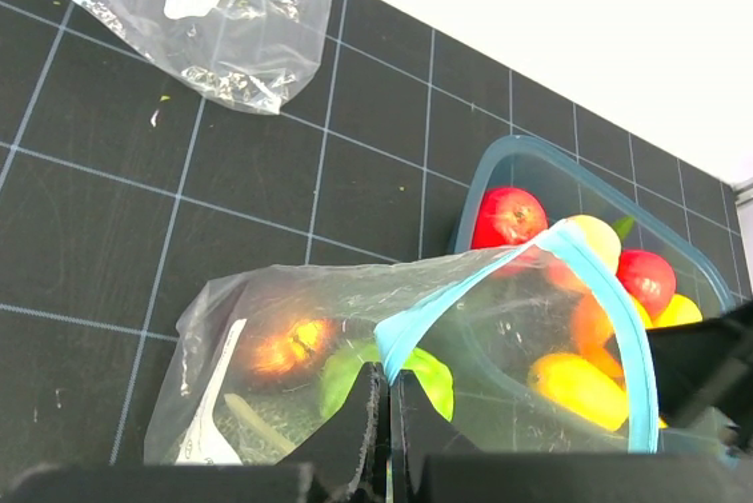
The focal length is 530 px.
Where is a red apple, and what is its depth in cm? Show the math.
Location: (647, 275)
Edge pixels: (624, 251), (670, 301)
Apparent size = √((670 − 624)² + (301 − 251)²) = 68 px
Real size ≈ 6.9 cm
Depth = focal length × real size / apparent size = 530 × 6.9 / 68 = 53.8 cm
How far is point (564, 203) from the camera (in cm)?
51.9
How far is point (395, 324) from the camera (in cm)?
13.0
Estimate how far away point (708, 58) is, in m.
0.628
